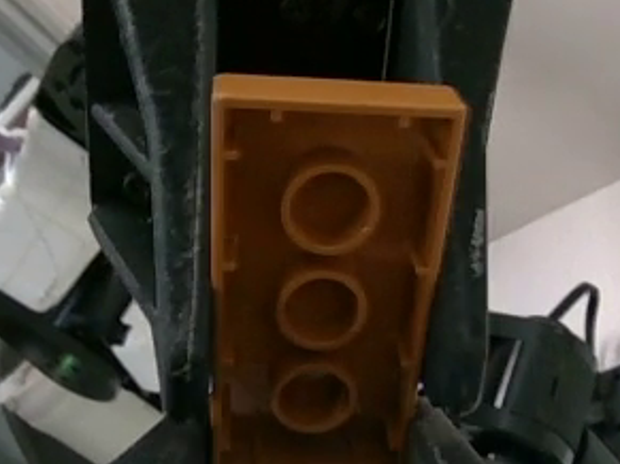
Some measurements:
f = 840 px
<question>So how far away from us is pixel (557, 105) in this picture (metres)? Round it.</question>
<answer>Roughly 0.64 m from the viewpoint.</answer>
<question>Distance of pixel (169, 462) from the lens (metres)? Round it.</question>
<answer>About 0.11 m.</answer>
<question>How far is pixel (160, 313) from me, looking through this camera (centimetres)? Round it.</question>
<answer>It's about 13 cm away.</answer>
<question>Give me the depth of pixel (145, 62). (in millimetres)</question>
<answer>I'd estimate 131 mm.</answer>
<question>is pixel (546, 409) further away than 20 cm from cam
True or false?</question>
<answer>true</answer>
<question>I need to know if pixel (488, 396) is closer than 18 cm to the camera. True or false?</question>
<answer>false</answer>
